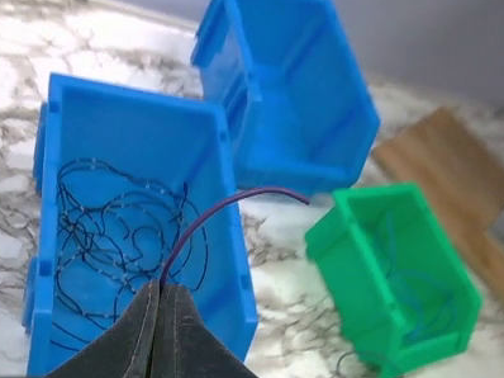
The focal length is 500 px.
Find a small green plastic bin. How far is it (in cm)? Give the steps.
Pixel: (413, 288)
Opposite edges: (355, 189), (432, 362)
Apparent size = √((432 - 355)² + (362 - 189)²) = 189 px
Real size ≈ 18.5 cm
Distance from the camera = focal length × real size / apparent size = 500 × 18.5 / 189 = 48.9 cm
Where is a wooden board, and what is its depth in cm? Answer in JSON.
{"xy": [466, 184], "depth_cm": 68.7}
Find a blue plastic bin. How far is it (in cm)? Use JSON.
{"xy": [272, 53], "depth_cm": 65.8}
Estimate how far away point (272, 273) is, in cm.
51.2
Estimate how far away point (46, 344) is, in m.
0.308
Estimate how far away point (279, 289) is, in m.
0.505
